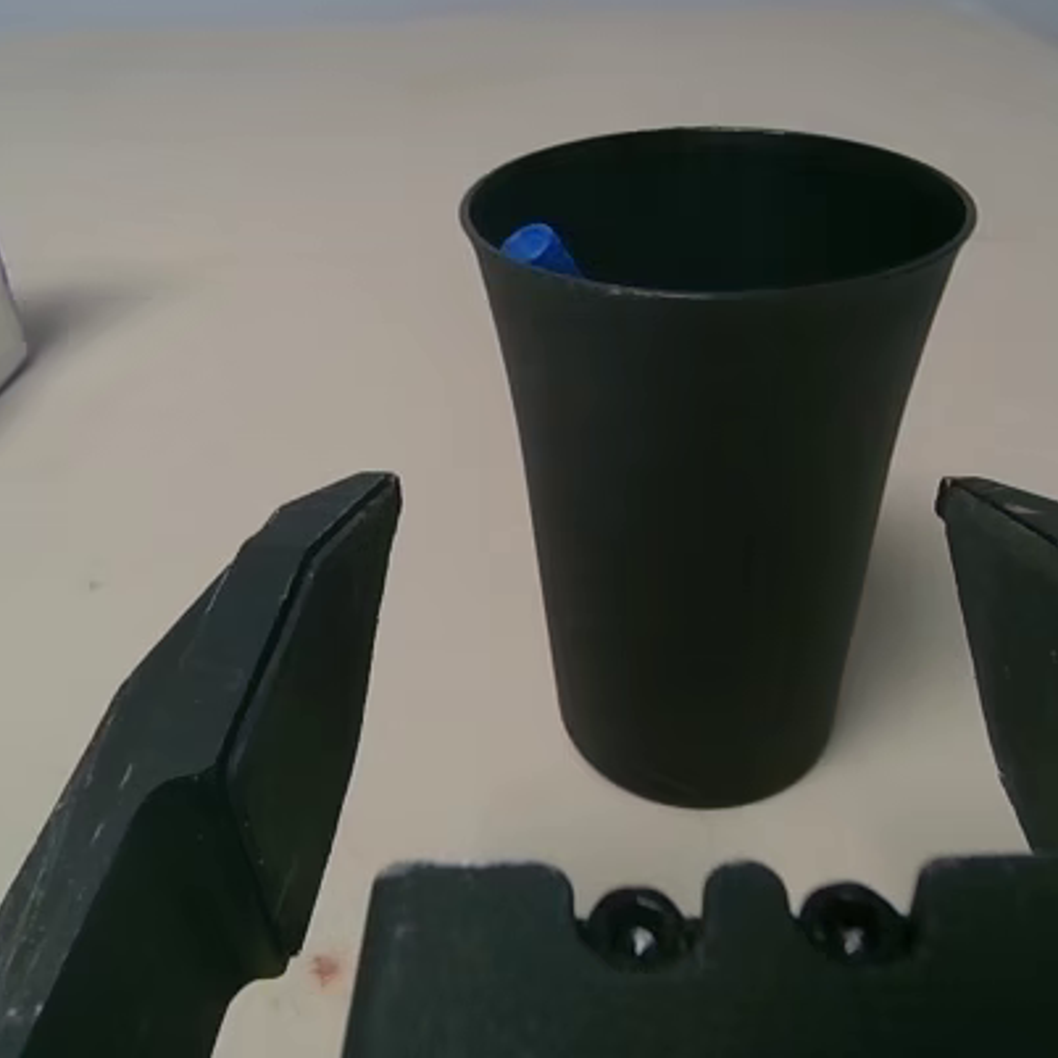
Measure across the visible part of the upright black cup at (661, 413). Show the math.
Real size ≈ 12.7 cm
Edge pixels: (570, 736), (743, 129)
Size in the image = √((743 - 570)² + (736 - 129)²) = 631 px
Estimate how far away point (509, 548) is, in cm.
27.8
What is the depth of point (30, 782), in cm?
21.5
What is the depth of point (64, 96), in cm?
77.4
